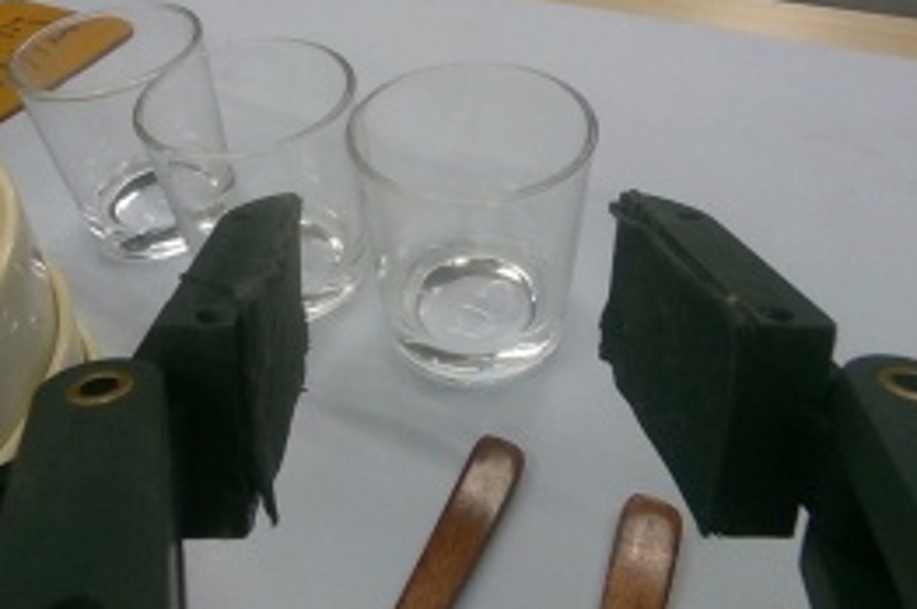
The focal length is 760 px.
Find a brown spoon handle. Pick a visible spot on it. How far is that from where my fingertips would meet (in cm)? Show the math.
Where the fingertips would meet: pixel (449, 245), depth ≈ 11.2 cm
Brown spoon handle: pixel (649, 533), depth ≈ 20.4 cm
Forward = object depth - fingertip depth = 20.4 - 11.2 = 9.2 cm
Right of the fingertips ≈ 6.1 cm
Down from the fingertips ≈ 8.3 cm
Distance = √(forward² + right² + down²) = √(9.2² + 6.1² + 8.3²) = 13.8 cm
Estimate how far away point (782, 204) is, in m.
0.309
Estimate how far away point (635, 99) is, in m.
0.378
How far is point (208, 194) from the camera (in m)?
0.235
